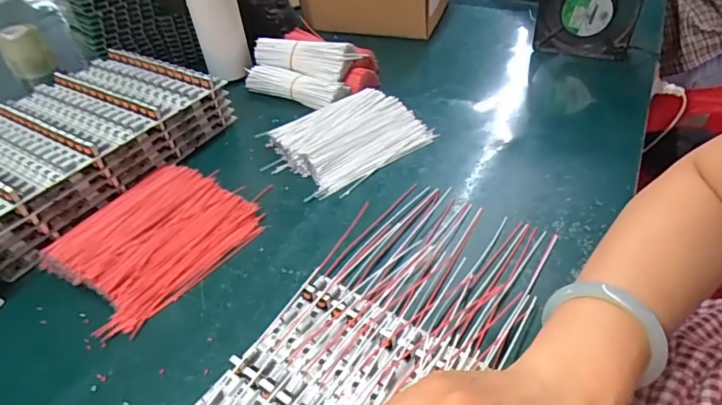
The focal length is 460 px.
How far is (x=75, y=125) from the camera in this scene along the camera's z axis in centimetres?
46.7

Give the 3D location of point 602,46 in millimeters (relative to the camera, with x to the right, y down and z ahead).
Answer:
(326, -212, 617)

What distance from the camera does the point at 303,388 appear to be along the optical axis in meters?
0.30

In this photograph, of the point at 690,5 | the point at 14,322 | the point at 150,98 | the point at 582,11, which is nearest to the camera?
the point at 14,322

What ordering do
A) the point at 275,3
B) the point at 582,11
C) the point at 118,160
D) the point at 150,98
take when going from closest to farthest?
1. the point at 118,160
2. the point at 150,98
3. the point at 582,11
4. the point at 275,3

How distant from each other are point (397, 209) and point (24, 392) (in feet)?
1.04

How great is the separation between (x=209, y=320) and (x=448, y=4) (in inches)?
26.94

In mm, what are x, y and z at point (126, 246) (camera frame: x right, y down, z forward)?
(-201, 38, 391)

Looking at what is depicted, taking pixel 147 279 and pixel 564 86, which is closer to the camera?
pixel 147 279

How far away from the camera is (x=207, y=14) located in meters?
0.59

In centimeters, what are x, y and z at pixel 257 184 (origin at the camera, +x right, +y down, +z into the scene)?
(-10.7, -1.8, 47.6)

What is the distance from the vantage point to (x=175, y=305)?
367mm

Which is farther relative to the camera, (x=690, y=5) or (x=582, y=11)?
(x=690, y=5)

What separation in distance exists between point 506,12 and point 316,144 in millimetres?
477

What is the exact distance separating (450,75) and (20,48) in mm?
616

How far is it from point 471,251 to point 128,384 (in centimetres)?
28.0

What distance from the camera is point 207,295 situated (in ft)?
1.22

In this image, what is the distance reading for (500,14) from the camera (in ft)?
2.49

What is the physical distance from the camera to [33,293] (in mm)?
381

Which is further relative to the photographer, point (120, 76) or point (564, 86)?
point (564, 86)

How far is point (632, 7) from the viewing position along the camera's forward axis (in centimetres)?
58.5

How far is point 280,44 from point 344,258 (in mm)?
350

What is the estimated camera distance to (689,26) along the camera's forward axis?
98.1 cm
